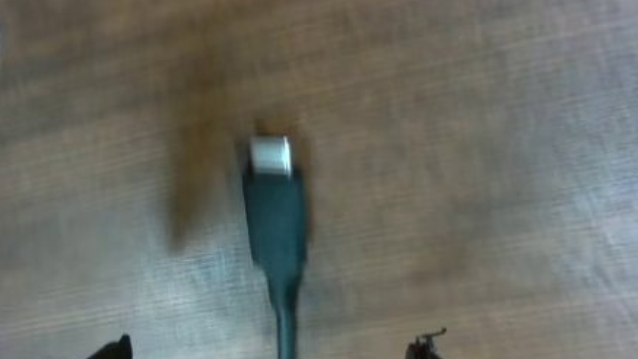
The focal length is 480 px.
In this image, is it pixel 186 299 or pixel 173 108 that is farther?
pixel 186 299

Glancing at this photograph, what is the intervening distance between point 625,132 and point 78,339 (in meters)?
0.134

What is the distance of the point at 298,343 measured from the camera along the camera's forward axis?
0.119 meters

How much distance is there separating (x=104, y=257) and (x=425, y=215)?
0.074m

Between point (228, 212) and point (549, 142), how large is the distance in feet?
0.217

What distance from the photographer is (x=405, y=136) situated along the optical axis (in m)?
0.096

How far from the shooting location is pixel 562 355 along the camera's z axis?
12.1 cm

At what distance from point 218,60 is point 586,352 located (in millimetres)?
110

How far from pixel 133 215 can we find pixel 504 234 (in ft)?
0.267

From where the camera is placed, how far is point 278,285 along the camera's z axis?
0.109m

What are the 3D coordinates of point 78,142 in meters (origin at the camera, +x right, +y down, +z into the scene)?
(-0.051, -0.008, 0.095)

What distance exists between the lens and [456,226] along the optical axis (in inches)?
4.14

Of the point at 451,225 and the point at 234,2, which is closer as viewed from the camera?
the point at 234,2

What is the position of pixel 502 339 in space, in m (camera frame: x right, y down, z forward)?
(0.044, 0.039, 0.119)

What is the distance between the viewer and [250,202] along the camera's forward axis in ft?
0.325

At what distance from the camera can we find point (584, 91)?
93mm

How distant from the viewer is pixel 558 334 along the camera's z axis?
0.118m

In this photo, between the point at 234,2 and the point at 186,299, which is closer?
the point at 234,2

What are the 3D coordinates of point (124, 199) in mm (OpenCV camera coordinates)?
(-43, 4, 101)

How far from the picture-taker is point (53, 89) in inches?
3.55

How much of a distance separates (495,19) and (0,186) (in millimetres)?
107
